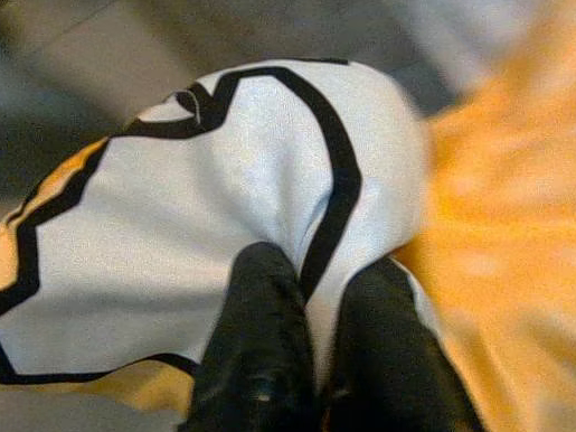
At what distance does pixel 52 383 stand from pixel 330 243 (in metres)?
0.10

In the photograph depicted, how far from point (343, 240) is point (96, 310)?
0.07m

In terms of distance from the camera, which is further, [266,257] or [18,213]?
[18,213]

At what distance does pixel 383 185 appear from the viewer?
9.1cm

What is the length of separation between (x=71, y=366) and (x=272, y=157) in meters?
0.08

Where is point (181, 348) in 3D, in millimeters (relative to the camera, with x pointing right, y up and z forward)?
(-28, -35, 118)

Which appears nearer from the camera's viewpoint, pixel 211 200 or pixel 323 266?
pixel 323 266

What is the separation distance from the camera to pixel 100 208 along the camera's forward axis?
12.1 centimetres

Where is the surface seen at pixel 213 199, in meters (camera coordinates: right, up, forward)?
(-0.018, 0.004, 0.108)

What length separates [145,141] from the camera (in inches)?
4.85

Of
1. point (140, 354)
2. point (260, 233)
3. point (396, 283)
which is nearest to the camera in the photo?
point (396, 283)

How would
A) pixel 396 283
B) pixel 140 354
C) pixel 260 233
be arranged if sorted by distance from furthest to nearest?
1. pixel 140 354
2. pixel 260 233
3. pixel 396 283

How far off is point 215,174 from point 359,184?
0.120 feet

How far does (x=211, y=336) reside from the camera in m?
0.07

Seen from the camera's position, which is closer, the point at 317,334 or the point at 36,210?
the point at 317,334

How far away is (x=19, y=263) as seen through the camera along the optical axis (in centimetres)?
12.1

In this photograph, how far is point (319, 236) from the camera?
8.5 cm

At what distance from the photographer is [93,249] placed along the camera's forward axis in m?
0.12

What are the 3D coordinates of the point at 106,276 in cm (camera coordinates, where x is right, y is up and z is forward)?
(-4.6, -1.5, 11.3)

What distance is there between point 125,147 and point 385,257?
0.257 feet

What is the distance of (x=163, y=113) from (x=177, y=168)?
2.1 cm

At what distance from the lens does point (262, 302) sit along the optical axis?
2.77 inches

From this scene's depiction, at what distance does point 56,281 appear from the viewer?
0.12m
